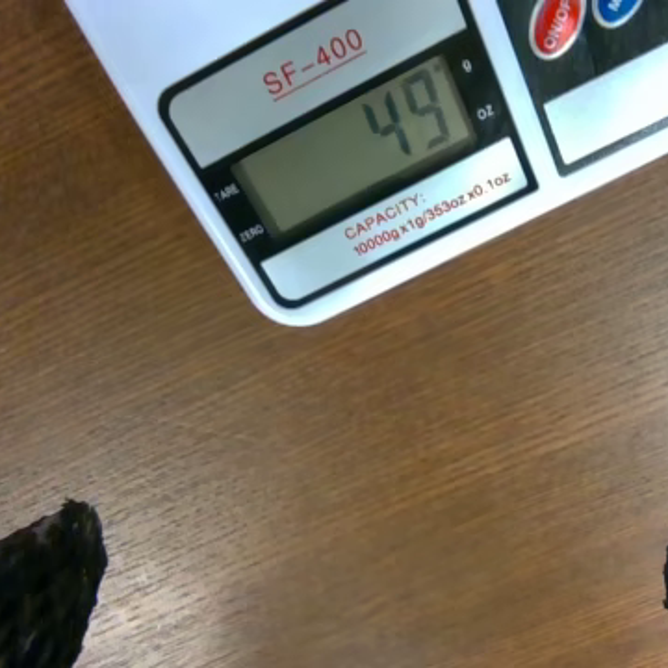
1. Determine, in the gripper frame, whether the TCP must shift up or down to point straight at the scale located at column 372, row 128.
Up.
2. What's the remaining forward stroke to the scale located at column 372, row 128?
About 6.9 centimeters.
